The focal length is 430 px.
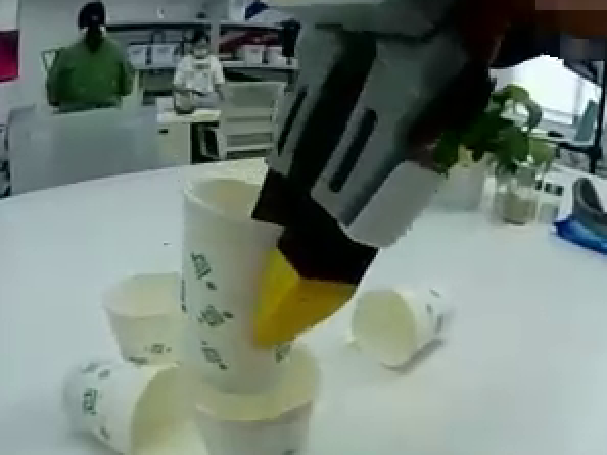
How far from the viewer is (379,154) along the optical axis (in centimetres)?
12.1

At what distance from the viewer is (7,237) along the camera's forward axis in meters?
0.675

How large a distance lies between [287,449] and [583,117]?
8.368 ft

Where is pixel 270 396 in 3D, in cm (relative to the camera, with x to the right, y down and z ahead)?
(-1.8, 8.4, 20.4)

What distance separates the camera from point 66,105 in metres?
2.038

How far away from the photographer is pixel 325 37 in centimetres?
15.1

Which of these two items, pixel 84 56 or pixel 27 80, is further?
pixel 27 80

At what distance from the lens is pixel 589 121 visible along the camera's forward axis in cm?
201.4

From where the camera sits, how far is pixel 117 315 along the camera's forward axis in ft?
0.972

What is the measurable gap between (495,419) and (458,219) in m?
0.573

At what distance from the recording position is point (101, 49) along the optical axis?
2.060 m

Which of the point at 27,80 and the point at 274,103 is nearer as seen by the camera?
the point at 274,103

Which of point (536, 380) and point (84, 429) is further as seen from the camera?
point (536, 380)

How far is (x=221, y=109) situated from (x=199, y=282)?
9.697ft

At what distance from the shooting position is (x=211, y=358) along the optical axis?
0.184 meters

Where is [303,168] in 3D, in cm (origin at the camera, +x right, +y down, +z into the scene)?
(0.0, -2.2, 15.8)

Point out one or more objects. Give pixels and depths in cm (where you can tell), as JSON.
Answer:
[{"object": "potted plant", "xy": [477, 125]}, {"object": "upright cup", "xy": [260, 439], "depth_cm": 20.5}, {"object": "white paper cup", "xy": [217, 294], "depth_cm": 17.0}]

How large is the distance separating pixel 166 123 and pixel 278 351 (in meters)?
2.842
